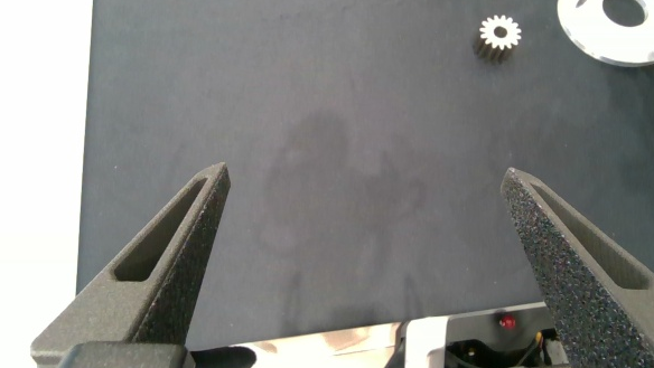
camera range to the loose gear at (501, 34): 0.387 m
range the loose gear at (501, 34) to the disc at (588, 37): 0.105 m
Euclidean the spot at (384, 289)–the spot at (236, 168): 0.191 m
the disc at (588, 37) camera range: 0.397 m
